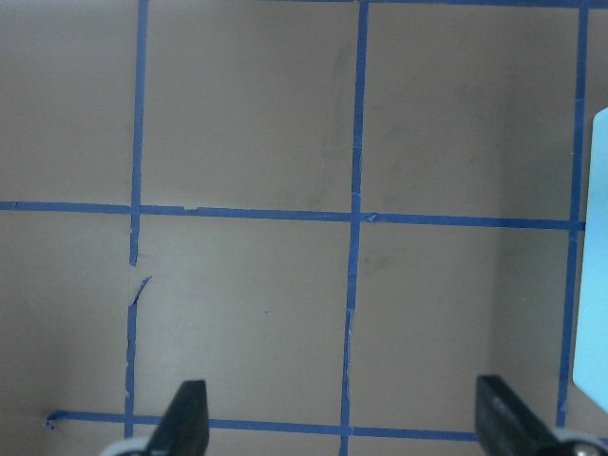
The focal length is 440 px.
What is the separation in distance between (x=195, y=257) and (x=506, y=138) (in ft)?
1.208

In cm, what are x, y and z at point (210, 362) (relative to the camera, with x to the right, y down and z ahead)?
(-11.2, 15.5, 49.7)

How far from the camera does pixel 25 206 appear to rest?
49.7 centimetres

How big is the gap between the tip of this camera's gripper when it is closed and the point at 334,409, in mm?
366

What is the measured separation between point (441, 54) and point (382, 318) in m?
0.297

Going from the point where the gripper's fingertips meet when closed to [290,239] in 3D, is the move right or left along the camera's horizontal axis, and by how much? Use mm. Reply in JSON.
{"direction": "left", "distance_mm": 33}

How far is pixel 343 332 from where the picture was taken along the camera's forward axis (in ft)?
1.611

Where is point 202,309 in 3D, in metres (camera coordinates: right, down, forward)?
(-0.121, 0.095, 0.495)

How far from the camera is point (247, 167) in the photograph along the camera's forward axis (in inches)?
19.22

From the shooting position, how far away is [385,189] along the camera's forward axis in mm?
484

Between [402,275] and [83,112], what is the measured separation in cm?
40.1

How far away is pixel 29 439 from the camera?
506mm

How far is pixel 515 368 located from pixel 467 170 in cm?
22.6

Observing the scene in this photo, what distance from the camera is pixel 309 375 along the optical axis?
19.44 inches

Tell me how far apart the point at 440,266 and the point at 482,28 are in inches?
10.33

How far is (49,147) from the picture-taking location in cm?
49.4

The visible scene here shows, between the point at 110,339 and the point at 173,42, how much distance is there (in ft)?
1.121

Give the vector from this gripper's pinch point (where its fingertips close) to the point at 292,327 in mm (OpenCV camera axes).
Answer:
(-31, 55, 333)

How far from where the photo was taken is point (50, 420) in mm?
504

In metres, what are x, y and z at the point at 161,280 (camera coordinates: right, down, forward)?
(-0.168, 0.063, 0.495)

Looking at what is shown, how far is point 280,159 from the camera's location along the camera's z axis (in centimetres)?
48.7

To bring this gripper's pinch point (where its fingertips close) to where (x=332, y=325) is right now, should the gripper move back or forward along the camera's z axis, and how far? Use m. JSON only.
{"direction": "forward", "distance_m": 0.332}
